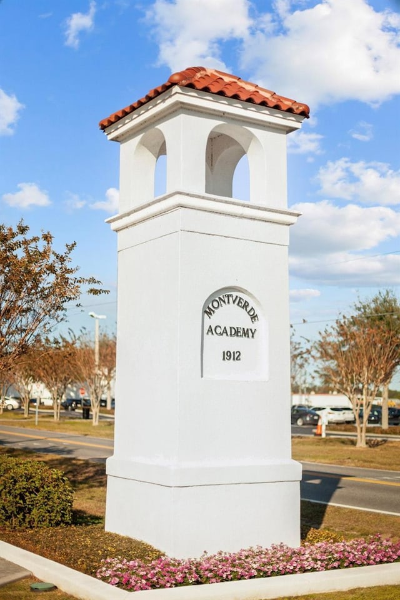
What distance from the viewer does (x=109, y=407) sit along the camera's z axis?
232 ft

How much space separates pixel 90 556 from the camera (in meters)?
7.70

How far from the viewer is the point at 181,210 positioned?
8.51 m

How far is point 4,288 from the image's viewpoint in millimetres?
13305

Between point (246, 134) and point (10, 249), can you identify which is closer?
point (246, 134)

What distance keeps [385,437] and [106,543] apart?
31.3m

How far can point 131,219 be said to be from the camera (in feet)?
31.1

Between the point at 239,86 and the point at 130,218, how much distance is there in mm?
2125

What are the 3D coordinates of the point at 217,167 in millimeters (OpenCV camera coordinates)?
(250, -1924, 10797)

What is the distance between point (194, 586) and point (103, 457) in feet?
58.0

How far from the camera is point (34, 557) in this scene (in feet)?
24.7

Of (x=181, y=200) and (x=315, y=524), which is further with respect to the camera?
(x=315, y=524)

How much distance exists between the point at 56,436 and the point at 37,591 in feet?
92.4

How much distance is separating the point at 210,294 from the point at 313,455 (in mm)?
18369

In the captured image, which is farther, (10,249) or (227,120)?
(10,249)

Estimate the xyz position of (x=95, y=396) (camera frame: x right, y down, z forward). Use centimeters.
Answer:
(-637, 591, 4544)

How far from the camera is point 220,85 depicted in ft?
29.0

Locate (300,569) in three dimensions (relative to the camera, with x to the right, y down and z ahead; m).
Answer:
(1.03, 2.77, 7.65)

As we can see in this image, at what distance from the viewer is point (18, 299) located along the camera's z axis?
13375mm

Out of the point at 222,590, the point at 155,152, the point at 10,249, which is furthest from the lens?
the point at 10,249

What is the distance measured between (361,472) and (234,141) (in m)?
13.2

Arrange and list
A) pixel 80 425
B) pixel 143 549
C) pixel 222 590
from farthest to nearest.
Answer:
pixel 80 425, pixel 143 549, pixel 222 590

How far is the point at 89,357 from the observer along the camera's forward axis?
155ft
